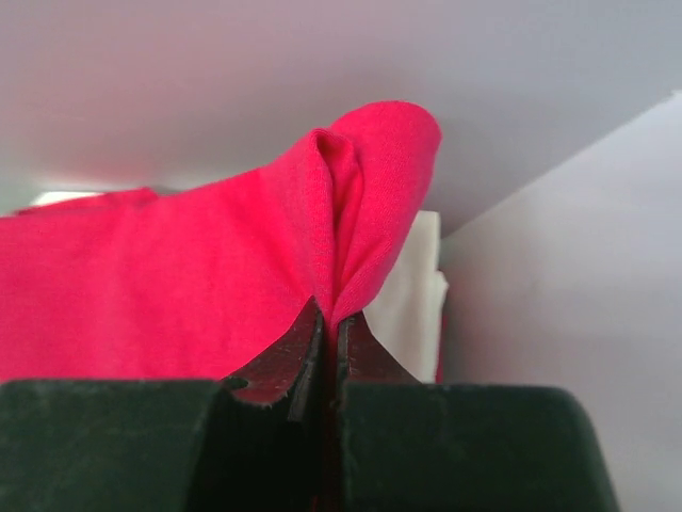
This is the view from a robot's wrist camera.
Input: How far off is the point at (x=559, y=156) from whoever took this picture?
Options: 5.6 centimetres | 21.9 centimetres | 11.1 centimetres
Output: 21.9 centimetres
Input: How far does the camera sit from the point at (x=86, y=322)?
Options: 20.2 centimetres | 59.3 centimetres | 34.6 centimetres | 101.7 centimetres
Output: 20.2 centimetres
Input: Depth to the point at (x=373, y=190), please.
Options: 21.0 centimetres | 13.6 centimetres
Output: 13.6 centimetres
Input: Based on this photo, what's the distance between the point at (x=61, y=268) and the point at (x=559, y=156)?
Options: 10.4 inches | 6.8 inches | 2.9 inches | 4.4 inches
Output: 10.4 inches
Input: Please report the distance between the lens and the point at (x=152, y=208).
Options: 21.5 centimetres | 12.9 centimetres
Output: 21.5 centimetres
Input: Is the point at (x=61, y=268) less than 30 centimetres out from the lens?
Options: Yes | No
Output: Yes
